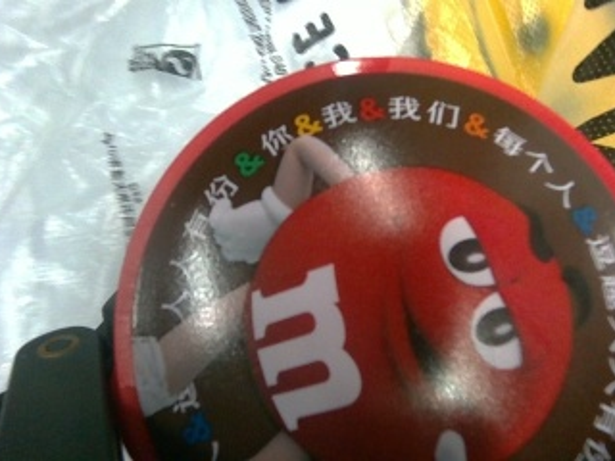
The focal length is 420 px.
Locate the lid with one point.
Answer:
(400, 279)

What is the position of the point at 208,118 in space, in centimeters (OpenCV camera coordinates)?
(-3.0, -3.4, 12.7)

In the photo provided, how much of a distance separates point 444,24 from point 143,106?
93mm

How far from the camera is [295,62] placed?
0.126 meters

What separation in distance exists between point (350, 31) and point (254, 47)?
3.0 centimetres

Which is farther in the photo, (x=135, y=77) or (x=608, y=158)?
(x=135, y=77)

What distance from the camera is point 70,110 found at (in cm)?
11.7

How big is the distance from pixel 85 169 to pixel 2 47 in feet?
0.112

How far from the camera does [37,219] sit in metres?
0.116

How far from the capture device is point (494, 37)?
0.120 meters

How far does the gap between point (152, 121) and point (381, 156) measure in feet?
0.328

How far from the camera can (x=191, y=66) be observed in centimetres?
12.9

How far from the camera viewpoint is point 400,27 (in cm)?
13.2

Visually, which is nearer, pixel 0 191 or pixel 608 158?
pixel 608 158

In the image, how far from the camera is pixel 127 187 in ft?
0.404

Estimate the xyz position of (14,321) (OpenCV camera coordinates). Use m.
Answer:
(-0.079, 0.025, 0.114)

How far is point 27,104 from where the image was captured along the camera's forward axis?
0.109m
